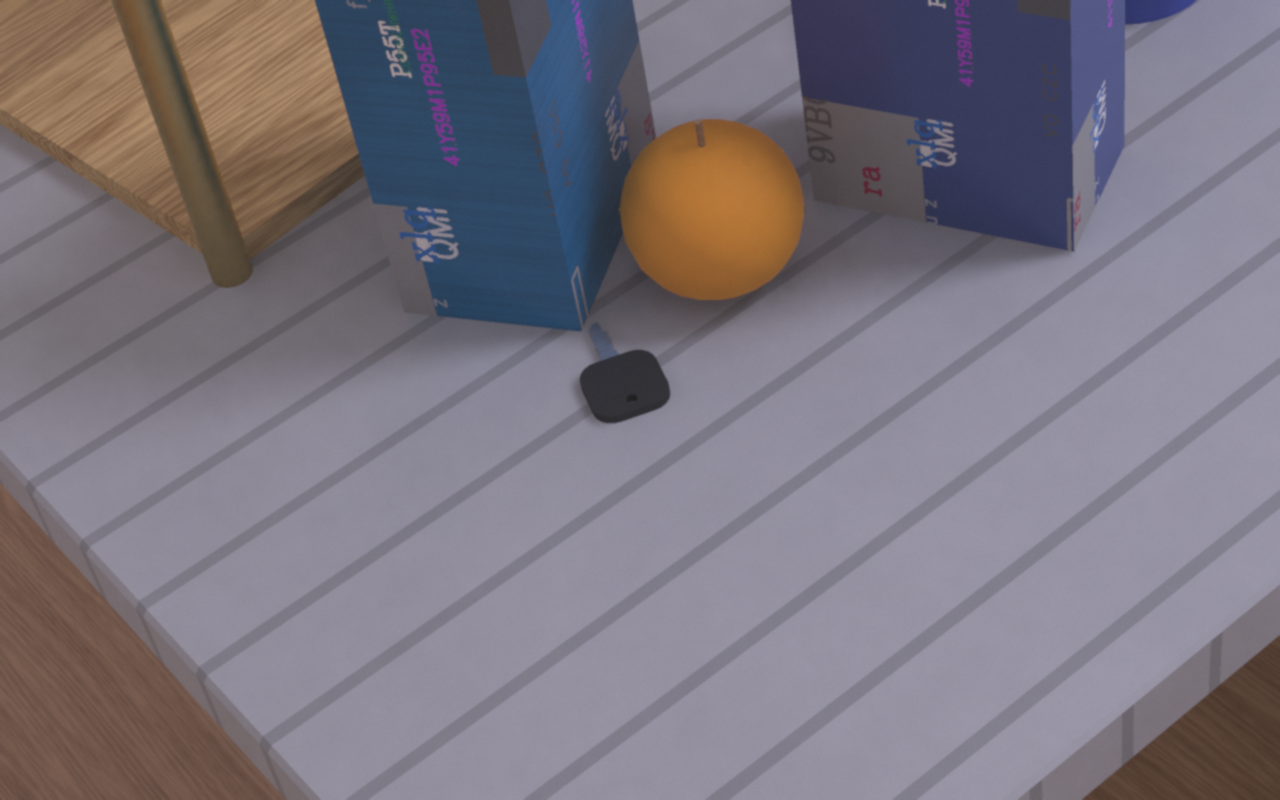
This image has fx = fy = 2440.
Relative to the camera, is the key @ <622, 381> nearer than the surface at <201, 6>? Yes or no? Yes.
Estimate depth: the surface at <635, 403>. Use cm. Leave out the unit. 81.7
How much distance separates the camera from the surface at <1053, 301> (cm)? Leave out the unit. 82.8
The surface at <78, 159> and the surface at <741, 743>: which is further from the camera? surface at <78, 159>
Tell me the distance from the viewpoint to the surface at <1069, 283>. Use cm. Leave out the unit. 83.3
